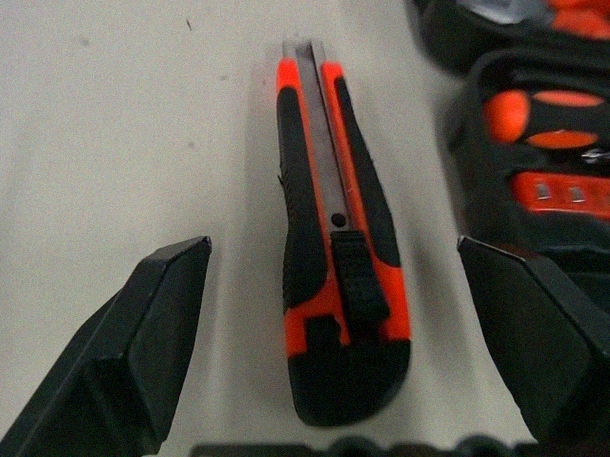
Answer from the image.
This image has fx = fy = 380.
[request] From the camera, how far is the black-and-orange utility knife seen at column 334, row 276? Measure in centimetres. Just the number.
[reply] 10.8
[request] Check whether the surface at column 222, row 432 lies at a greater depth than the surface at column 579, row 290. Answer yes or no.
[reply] Yes.
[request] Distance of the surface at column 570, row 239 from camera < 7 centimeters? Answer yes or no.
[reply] No.
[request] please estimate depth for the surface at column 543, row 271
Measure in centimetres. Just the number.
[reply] 7.2
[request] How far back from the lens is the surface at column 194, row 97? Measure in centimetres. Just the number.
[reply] 14.6
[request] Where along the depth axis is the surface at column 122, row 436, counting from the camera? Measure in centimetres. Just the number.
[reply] 6.2
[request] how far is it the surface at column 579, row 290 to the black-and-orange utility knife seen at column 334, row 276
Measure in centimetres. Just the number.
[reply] 5.8
